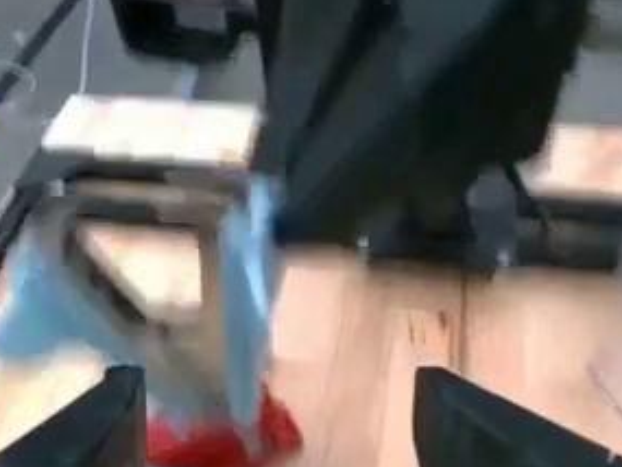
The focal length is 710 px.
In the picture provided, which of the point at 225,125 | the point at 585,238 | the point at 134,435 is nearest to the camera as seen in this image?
the point at 134,435

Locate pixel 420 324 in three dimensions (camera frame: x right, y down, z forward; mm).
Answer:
(80, 69, 548)

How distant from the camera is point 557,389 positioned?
1.665 ft

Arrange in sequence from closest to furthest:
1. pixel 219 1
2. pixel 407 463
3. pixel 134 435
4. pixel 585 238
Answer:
pixel 134 435
pixel 219 1
pixel 407 463
pixel 585 238

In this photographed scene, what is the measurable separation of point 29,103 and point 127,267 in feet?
6.369

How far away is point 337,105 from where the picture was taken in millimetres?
131

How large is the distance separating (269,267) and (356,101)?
3.5 cm

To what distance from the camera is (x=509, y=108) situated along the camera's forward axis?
15.0 centimetres

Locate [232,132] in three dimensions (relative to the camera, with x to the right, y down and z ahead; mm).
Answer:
(-81, -101, 712)

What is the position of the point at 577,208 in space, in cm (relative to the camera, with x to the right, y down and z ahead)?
(21.4, -1.9, 60.9)

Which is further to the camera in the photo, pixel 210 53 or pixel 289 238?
pixel 210 53

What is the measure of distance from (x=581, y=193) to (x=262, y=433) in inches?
13.67

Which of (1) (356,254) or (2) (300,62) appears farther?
(1) (356,254)

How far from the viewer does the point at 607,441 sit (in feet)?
1.571

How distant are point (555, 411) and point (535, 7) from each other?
40.9 cm

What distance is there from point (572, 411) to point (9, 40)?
8.583ft

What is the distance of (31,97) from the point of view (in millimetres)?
2332

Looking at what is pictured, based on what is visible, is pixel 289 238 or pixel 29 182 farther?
pixel 29 182

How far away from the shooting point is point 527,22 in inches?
5.55

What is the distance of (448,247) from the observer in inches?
22.80

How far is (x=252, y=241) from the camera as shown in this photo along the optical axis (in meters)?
0.114

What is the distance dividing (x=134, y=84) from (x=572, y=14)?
2367 millimetres

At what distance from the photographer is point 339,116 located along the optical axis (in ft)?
0.425
